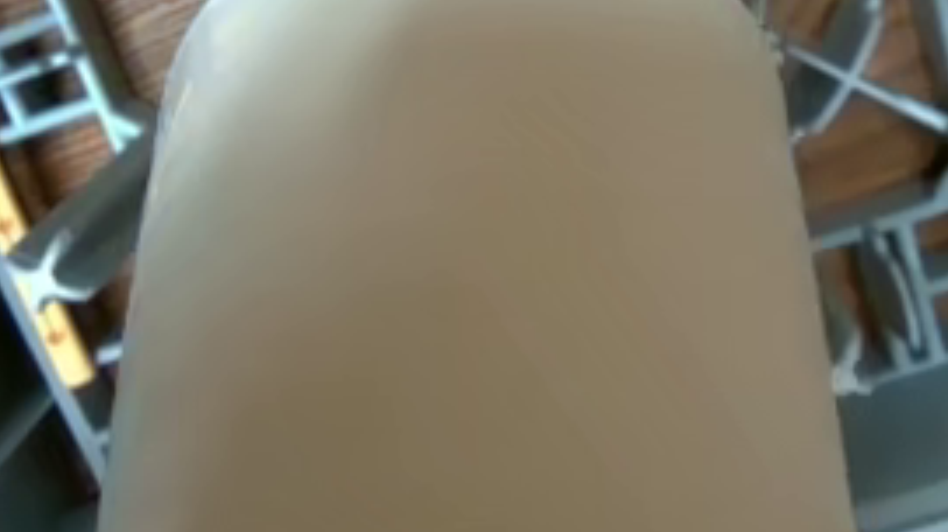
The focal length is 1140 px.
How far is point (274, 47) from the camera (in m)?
0.10
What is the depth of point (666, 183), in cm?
8.9
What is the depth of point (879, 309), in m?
0.25
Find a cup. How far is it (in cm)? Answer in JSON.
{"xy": [480, 348], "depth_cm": 8.0}
